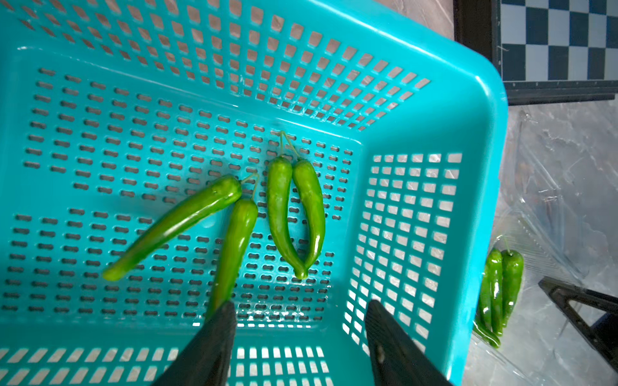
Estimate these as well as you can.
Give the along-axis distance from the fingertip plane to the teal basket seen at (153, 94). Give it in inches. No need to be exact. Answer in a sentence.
The gripper's remaining advance to be level with the teal basket seen at (153, 94) is 5 inches.

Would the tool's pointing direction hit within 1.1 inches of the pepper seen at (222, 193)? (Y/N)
N

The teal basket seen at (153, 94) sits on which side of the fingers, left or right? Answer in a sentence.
The side of the gripper that the teal basket seen at (153, 94) is on is the left.

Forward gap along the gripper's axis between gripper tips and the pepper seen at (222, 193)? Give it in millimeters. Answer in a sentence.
To be level with the pepper seen at (222, 193), the gripper must still advance 89 millimeters.

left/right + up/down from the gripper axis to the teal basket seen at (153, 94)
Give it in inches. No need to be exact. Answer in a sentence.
In the tool frame, pointing the fingers straight at the teal basket seen at (153, 94) calls for a shift of 5 inches left and 3 inches up.

